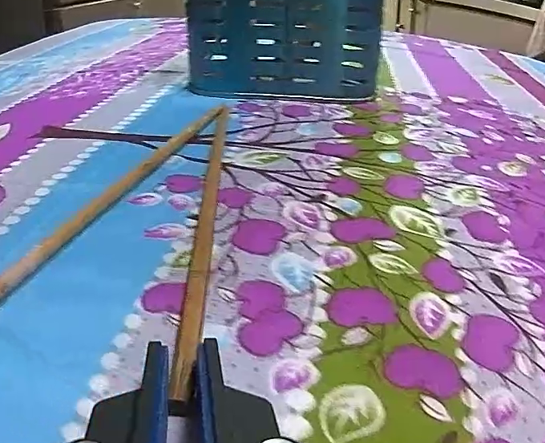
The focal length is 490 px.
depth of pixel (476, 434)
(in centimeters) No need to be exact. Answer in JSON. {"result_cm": 12}
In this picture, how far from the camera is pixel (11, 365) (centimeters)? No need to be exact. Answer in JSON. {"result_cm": 13}
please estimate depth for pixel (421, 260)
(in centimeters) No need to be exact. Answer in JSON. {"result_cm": 19}
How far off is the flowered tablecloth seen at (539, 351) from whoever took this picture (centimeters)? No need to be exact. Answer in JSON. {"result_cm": 14}
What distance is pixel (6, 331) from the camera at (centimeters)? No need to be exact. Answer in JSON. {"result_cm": 14}
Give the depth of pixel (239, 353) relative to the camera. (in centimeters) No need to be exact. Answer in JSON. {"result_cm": 14}
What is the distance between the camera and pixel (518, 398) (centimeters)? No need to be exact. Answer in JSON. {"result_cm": 13}
